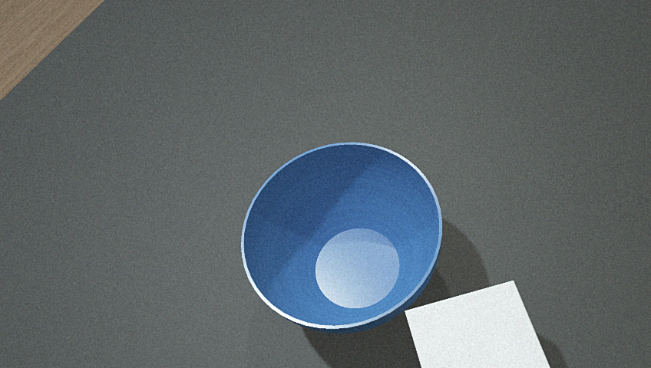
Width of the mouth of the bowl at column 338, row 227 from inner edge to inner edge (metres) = 0.170
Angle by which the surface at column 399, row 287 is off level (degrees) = 49
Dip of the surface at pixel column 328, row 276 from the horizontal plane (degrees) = 0
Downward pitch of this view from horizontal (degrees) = 57
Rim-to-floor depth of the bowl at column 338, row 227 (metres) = 0.091
